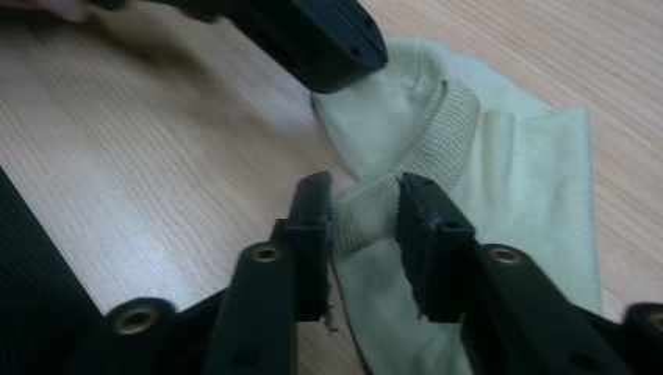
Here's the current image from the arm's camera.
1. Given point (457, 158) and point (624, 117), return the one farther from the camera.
Point (624, 117) is the farther one.
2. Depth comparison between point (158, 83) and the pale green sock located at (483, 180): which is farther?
Point (158, 83) is the more distant one.
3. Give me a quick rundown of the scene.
Two black gripper fingers reach in from the bottom over a pale green fabric item with a ribbed band, lying on a light wood-grain surface. Another black mechanical part comes in from the upper left. There's a dark area in the lower left corner.
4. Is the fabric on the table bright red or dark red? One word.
Green
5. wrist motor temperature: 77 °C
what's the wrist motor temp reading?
77 °C
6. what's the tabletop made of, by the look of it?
It looks like wood, or a wood-grain laminate.
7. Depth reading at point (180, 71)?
I'd estimate 136 mm.
